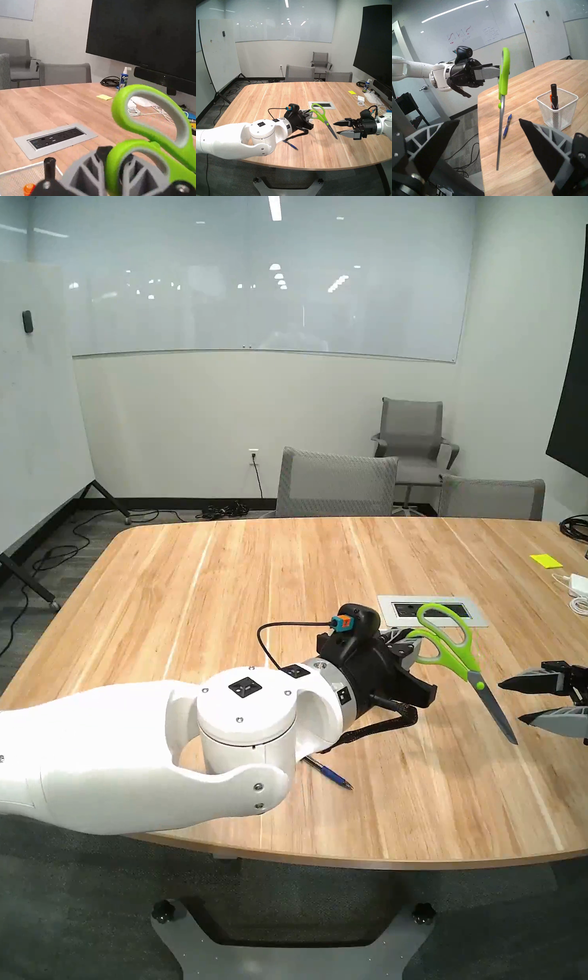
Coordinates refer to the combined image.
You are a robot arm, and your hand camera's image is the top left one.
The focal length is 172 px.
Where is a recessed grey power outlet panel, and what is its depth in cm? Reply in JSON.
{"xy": [56, 138], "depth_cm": 54.4}
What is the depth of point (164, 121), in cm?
86.6
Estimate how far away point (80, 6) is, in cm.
167.6
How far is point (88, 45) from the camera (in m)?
1.497
